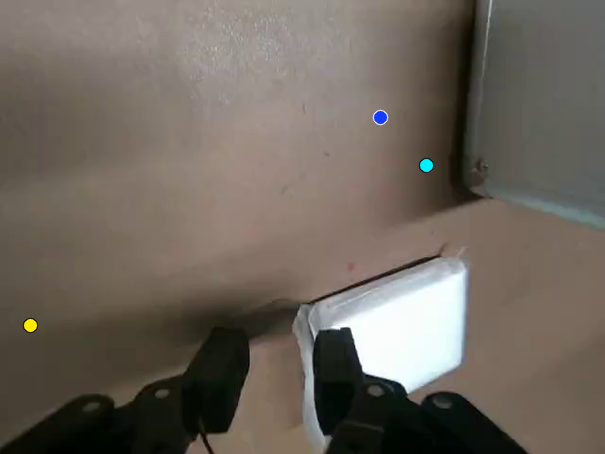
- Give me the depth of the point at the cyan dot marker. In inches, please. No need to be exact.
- 8 in
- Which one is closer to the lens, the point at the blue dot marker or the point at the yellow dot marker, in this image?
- The point at the yellow dot marker
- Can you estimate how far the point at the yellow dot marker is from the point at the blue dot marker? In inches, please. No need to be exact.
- 7 in
